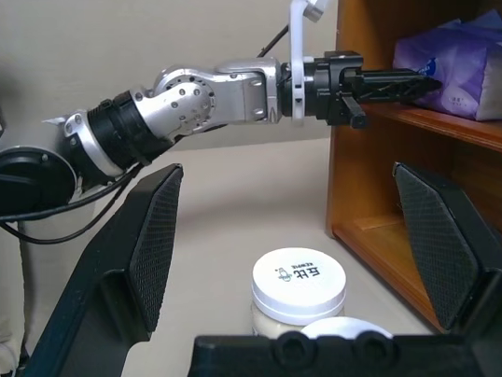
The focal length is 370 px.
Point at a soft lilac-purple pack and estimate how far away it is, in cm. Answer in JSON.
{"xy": [493, 70], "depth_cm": 28.5}
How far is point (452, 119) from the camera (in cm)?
29.2
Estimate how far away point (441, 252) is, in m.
0.080
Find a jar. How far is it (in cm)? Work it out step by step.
Position in the image: (298, 283)
Opposite edges: (252, 293), (344, 293)
Apparent size = 344 - 252 = 92 px
True size: about 5.7 cm
Distance from the camera = focal length * true size / apparent size = 370 * 5.7 / 92 = 22.9 cm
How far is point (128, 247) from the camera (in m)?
0.071
